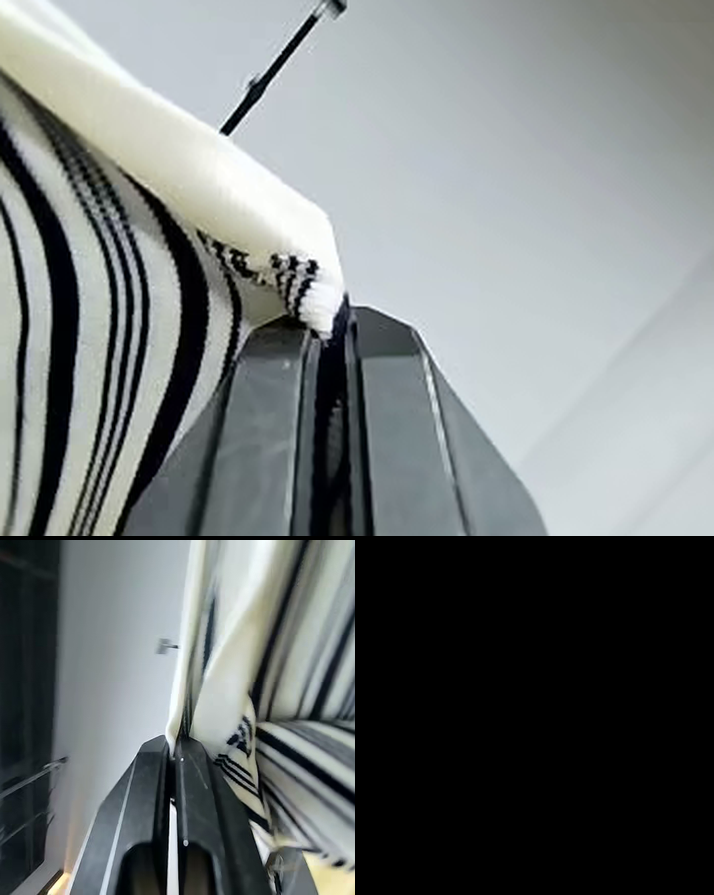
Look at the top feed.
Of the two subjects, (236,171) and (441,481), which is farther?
(236,171)

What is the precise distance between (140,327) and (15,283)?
0.085ft

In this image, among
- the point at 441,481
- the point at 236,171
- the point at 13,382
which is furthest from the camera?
the point at 13,382

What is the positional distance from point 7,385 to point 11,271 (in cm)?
2.2

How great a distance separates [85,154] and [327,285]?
0.149 feet

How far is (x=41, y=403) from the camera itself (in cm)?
10.9

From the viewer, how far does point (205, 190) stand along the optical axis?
0.082 metres

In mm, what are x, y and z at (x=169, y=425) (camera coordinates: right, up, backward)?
(-31, -26, -101)

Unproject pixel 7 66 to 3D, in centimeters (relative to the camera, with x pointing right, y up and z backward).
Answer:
(-4.7, 2.7, -8.2)

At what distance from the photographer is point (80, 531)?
107mm

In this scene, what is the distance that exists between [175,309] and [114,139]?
29mm

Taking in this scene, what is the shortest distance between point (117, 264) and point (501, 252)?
1421 mm

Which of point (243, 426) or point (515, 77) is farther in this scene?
point (515, 77)

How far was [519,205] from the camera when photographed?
145.8 cm

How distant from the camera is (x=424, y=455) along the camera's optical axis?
6.4cm

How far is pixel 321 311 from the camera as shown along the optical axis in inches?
3.09

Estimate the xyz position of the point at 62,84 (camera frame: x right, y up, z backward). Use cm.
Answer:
(-3.9, 2.4, -8.2)

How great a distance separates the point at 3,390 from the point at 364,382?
0.262 ft

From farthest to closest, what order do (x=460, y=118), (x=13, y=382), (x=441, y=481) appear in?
(x=460, y=118) > (x=13, y=382) > (x=441, y=481)

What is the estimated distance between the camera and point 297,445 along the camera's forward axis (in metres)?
0.065

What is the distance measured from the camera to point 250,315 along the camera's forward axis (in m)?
0.088

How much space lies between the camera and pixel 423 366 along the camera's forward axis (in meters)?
0.063
